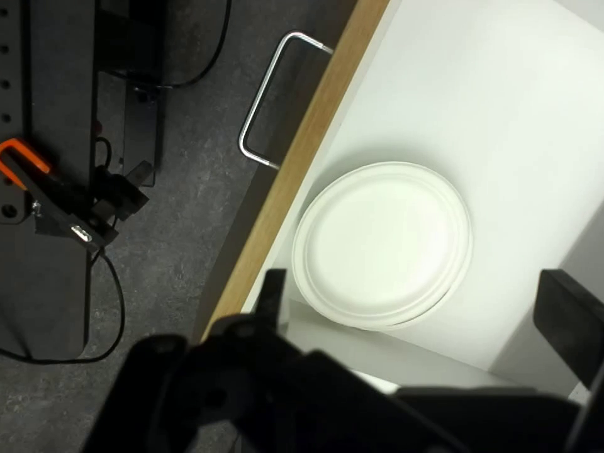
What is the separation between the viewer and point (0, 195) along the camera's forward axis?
1.277 feet

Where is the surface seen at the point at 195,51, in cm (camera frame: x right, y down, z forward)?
(-23.9, -39.5, 105.3)

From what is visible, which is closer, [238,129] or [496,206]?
[496,206]

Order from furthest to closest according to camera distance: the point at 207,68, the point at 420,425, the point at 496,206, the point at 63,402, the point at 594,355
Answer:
the point at 63,402 > the point at 207,68 > the point at 496,206 > the point at 594,355 > the point at 420,425

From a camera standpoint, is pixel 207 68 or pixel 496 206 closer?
pixel 496 206

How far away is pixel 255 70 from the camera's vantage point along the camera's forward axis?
1086mm

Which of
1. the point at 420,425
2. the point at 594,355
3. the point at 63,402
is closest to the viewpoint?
the point at 420,425

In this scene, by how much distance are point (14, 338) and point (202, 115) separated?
30.03 inches

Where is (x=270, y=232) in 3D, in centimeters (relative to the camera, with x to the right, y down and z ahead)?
(-2.3, 0.4, 33.7)

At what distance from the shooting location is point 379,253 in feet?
1.416

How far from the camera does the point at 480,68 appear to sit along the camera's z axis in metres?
0.392

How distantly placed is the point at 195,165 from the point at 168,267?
0.289m

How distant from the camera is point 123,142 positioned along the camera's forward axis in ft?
3.326

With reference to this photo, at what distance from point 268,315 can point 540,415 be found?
68 millimetres

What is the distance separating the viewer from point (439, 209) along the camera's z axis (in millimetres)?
420

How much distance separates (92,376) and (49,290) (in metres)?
1.018

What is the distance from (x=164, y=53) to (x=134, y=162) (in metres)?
0.253

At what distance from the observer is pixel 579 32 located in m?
0.388

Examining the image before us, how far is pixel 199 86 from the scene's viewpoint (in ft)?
3.553

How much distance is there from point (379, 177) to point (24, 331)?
1.169 feet

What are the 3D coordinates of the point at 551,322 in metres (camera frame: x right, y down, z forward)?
(0.079, 0.030, 0.144)

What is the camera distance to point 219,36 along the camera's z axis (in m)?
1.049

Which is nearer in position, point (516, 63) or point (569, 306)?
point (569, 306)
